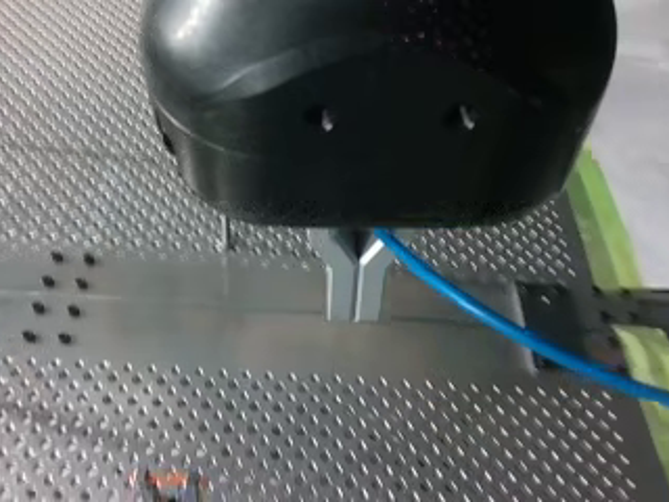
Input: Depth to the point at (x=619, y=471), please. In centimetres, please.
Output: 53.0 centimetres
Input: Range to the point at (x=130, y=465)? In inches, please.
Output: 19.0 inches
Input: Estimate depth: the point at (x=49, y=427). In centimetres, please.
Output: 49.4 centimetres
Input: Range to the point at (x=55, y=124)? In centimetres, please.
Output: 71.4 centimetres
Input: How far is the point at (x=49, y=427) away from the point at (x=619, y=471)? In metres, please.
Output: 0.465 metres
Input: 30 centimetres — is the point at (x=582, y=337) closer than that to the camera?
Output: no
